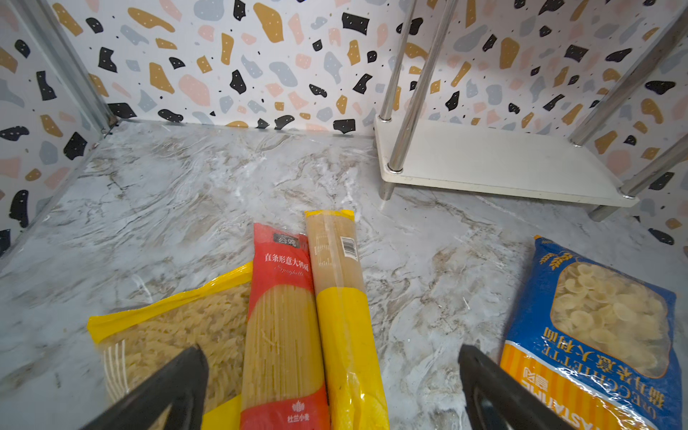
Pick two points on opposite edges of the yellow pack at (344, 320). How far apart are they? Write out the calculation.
Actual span ≈ 6.1 cm
Opposite edges: (319, 324), (370, 317)
Span in pixels = √((370 − 319)² + (324 − 317)²) = 51 px
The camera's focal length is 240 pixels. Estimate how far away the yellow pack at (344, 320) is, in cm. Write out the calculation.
Depth = focal length × actual span ÷ span in pixels = 240 × 6.1 ÷ 51 = 28.7 cm
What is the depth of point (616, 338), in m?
0.304
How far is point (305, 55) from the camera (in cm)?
48.8
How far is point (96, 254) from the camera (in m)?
0.332
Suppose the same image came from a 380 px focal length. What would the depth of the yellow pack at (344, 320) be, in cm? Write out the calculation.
Depth = focal length × actual span ÷ span in pixels = 380 × 6.1 ÷ 51 = 45.5 cm
